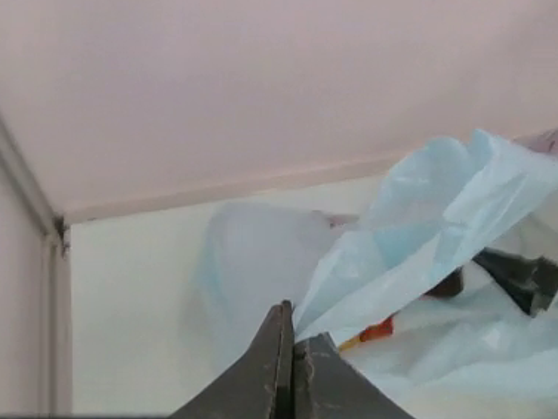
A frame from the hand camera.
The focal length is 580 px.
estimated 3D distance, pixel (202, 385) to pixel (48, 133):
32.5 centimeters
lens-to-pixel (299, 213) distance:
77.6 centimeters
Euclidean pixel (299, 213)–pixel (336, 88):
18.5 centimeters
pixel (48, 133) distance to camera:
63.3 centimeters
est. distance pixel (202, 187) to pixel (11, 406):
34.0 centimeters
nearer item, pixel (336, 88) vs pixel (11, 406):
pixel (11, 406)
